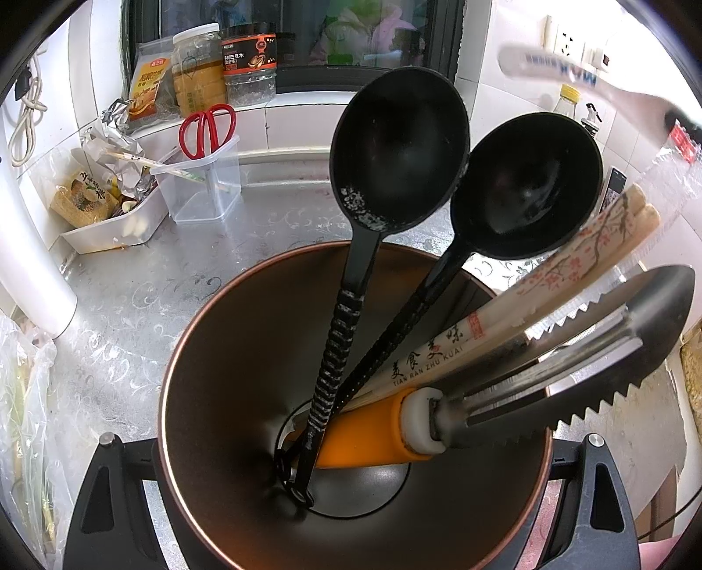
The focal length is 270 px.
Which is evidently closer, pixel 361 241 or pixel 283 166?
pixel 361 241

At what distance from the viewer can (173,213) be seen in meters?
0.285

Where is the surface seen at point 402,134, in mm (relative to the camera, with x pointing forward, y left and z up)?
(61, -14, 44)

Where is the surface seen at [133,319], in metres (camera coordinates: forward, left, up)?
(0.204, 0.217, -0.019)

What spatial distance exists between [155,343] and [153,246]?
155 mm

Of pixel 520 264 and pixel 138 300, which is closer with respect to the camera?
pixel 138 300

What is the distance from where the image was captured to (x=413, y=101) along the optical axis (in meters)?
0.054

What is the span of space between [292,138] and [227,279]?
0.752 feet

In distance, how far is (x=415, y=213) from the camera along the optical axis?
6.4 cm

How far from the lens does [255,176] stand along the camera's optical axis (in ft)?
1.147

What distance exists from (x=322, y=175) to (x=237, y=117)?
15.6 cm

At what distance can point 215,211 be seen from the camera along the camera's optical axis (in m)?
0.294

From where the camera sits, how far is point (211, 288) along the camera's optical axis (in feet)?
0.771

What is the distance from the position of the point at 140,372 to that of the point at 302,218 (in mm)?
243

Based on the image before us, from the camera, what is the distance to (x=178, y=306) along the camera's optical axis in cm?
22.0

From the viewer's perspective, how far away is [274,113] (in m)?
0.294

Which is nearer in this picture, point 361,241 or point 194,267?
point 361,241

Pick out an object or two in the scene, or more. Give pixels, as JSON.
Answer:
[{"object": "clear container", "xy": [202, 188]}]
